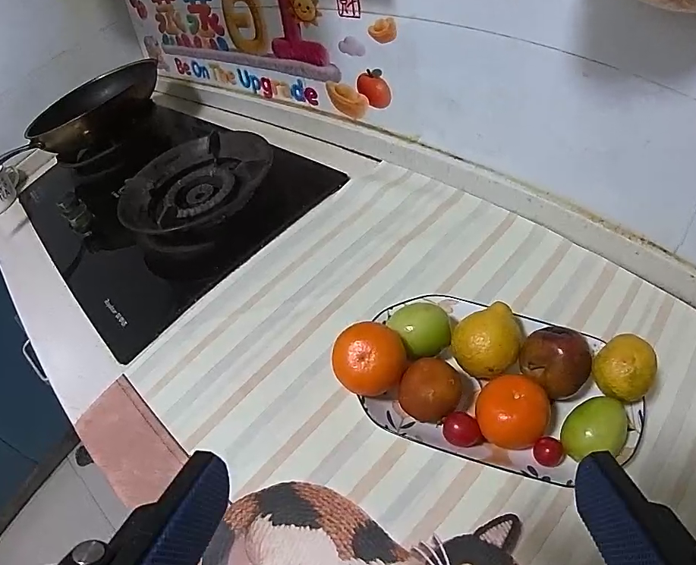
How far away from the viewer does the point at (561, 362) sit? 35.7 cm
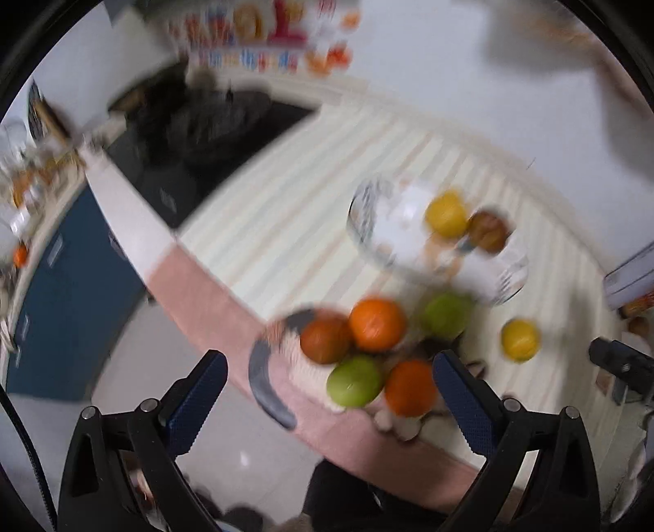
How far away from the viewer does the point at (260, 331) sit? 30.2 cm
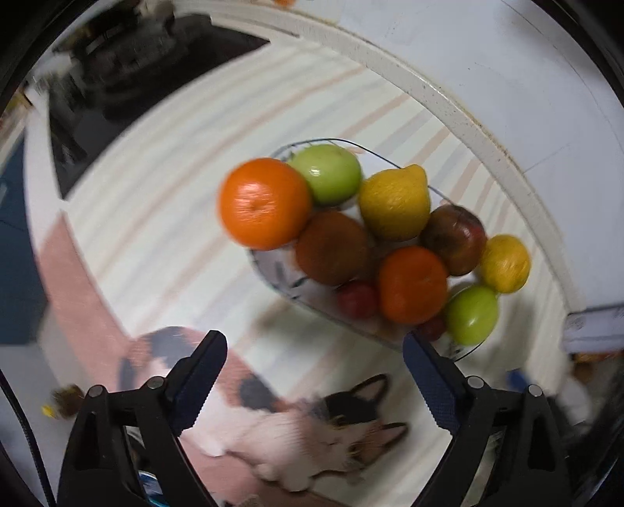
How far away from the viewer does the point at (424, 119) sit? 27.0 cm
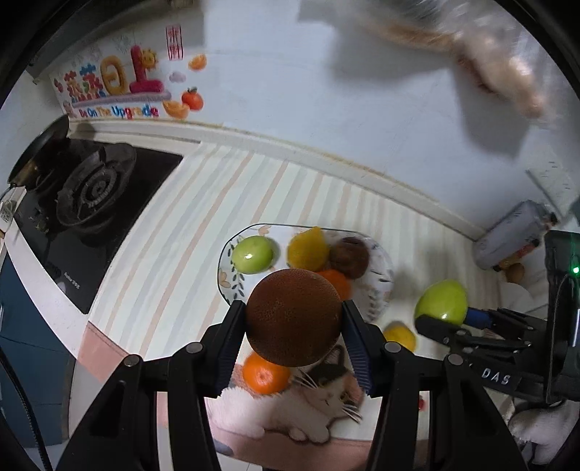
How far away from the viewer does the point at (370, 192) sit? 45.4 cm
